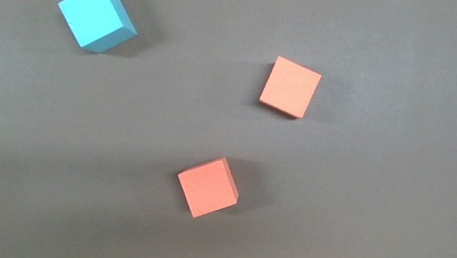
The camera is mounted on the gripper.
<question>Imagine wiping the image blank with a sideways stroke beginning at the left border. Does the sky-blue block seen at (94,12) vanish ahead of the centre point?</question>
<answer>Yes</answer>
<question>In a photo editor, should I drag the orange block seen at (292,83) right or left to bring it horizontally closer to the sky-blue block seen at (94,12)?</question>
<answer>Left</answer>
